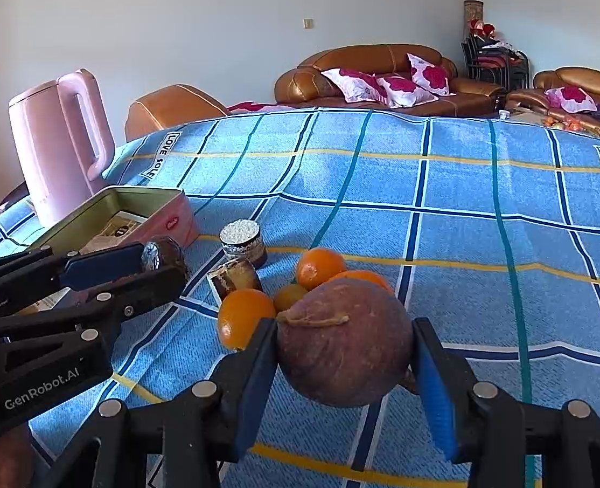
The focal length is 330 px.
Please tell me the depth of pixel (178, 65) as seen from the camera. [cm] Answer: 201.7 cm.
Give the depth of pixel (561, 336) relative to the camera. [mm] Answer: 147 mm.
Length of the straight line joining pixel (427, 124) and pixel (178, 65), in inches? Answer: 89.3 in.
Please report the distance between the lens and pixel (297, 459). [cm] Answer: 13.3 cm.
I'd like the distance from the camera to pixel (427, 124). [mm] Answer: 355 mm.
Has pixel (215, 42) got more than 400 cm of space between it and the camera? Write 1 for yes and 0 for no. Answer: 0
